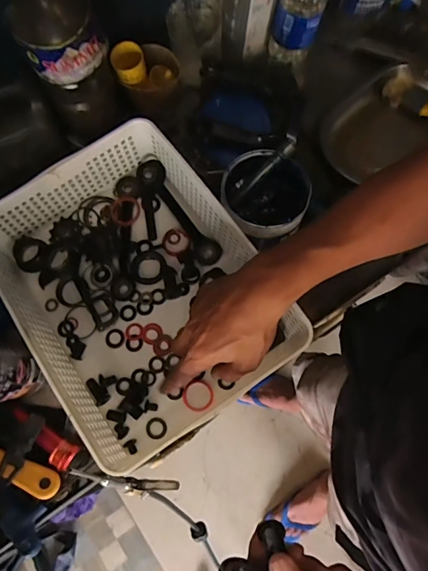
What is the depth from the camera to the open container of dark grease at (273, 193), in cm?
49.6
